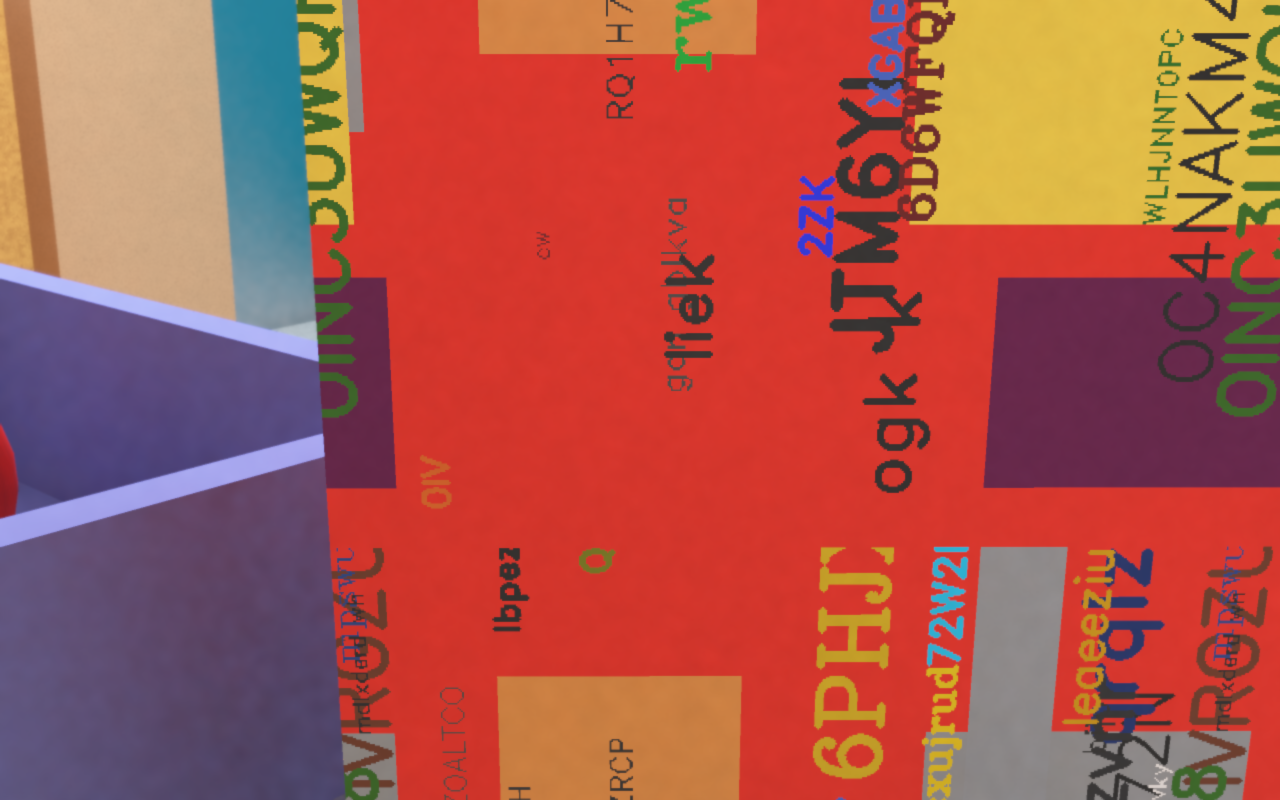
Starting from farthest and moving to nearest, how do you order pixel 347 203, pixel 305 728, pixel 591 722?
1. pixel 305 728
2. pixel 591 722
3. pixel 347 203

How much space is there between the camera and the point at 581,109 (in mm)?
191

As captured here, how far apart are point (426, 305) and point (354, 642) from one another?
54mm

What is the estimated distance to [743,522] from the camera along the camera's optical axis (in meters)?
0.207

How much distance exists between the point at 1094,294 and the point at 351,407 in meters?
0.108

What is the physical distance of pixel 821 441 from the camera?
204 mm

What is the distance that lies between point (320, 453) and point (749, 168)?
0.123 m

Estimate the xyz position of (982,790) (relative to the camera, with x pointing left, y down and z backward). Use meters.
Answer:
(-0.054, 0.062, -0.220)

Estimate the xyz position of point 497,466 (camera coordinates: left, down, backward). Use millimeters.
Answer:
(21, 10, -205)

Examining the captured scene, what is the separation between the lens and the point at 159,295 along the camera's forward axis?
3.134m

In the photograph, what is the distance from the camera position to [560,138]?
19.2cm

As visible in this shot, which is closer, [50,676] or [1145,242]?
[1145,242]

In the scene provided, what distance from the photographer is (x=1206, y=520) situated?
20.8 cm

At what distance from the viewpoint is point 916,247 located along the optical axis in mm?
197

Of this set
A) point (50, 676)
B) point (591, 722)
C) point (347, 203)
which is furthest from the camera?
point (50, 676)

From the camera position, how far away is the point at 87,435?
44.2 cm

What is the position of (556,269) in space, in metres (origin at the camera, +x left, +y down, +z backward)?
(0.012, -0.018, -0.197)

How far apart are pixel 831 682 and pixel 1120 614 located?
0.147 ft

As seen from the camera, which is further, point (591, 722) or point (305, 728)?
point (305, 728)

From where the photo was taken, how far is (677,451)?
8.05 inches

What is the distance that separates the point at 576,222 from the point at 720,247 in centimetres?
2.1

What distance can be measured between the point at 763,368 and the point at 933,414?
0.026m
